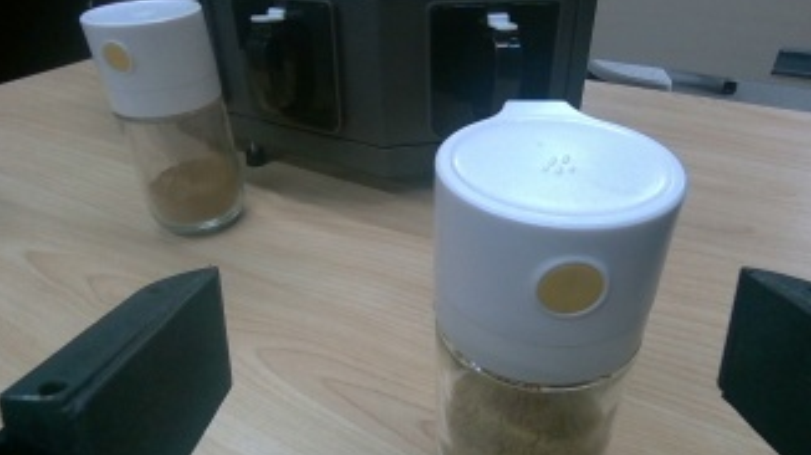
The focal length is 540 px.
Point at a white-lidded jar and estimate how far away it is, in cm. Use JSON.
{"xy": [560, 187], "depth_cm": 12.8}
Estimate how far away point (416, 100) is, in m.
0.352
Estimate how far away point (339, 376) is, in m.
0.258
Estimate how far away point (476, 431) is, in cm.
16.8
